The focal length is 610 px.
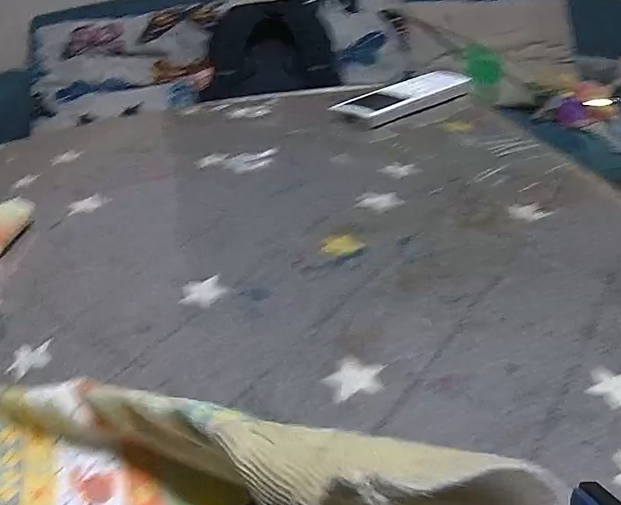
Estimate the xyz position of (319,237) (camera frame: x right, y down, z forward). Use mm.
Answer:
(5, -8, 324)

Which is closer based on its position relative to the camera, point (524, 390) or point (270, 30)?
point (524, 390)

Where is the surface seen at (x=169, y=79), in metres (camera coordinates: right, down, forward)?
(-0.419, -0.501, 1.693)

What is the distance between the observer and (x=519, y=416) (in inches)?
7.77

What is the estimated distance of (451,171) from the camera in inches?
15.77

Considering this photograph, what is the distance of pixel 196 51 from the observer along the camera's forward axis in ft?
5.58

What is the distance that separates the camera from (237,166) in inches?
16.74

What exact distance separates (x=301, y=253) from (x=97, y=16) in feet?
5.61

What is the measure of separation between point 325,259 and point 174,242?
0.09 m

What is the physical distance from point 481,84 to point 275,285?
5.217 feet

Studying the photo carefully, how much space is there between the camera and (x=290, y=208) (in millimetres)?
358

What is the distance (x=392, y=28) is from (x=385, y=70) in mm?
139

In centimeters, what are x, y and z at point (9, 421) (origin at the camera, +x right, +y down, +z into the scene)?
(-11.5, 5.7, 20.1)

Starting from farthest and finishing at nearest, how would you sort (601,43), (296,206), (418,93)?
1. (601,43)
2. (418,93)
3. (296,206)

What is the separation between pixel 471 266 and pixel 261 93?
126.0 cm

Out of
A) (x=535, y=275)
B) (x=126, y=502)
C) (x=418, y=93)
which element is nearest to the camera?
(x=126, y=502)

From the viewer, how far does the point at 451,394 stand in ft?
0.69

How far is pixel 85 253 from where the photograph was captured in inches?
12.98

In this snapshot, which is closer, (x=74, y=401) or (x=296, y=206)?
(x=74, y=401)

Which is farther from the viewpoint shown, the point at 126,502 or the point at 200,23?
the point at 200,23

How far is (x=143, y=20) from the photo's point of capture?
1.68 metres

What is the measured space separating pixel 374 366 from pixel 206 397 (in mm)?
65

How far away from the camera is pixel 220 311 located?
268 mm
